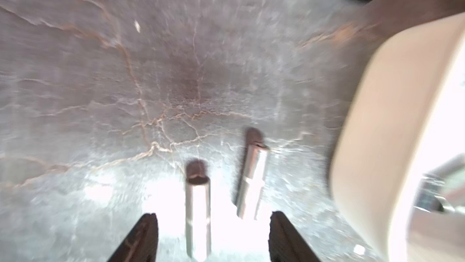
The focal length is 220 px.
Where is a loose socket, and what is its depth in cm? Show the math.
Location: (198, 210)
Opposite edges: (185, 218), (210, 218)
Span in pixels = 210 - 185 = 25 px
True span: about 1.6 cm
Depth = focal length * true span / span in pixels = 220 * 1.6 / 25 = 14.1 cm
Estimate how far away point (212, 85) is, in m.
0.149
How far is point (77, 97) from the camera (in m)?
0.137
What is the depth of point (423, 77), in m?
0.112
